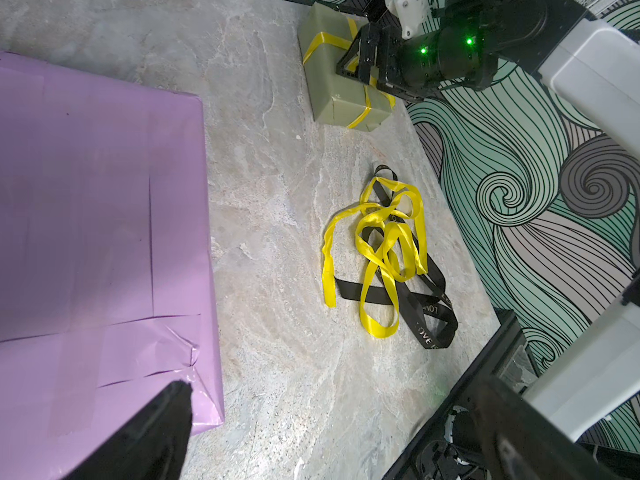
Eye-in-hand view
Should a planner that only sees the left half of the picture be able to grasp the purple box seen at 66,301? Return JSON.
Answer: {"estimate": "yes"}
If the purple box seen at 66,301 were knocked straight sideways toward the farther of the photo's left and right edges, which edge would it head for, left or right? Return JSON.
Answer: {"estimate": "right"}
